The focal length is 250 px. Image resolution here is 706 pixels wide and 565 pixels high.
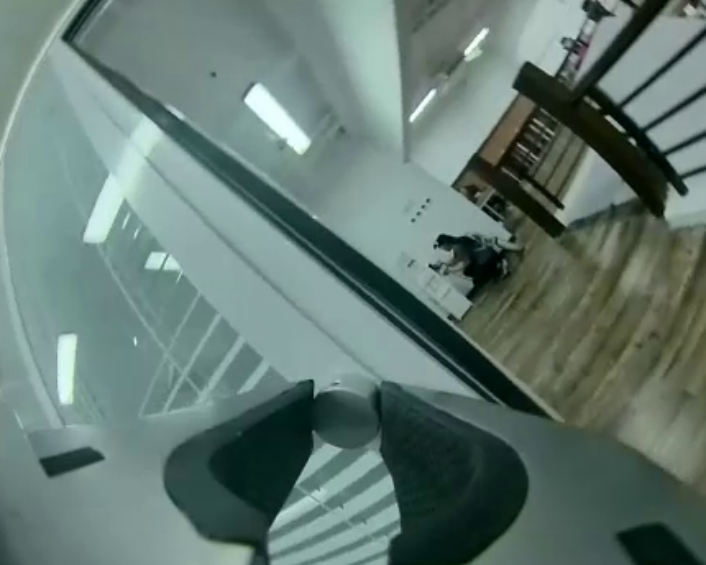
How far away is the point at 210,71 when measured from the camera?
2.00 metres

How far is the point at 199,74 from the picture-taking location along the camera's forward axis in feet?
6.32

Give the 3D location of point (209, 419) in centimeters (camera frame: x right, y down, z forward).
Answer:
(-4.1, 4.0, 6.0)

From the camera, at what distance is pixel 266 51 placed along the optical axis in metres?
2.08

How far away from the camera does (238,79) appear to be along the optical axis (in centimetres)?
237.5

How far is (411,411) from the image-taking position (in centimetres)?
7.8

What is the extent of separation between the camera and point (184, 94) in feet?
6.46

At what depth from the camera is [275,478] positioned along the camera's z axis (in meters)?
0.08

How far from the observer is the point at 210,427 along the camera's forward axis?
0.188 feet

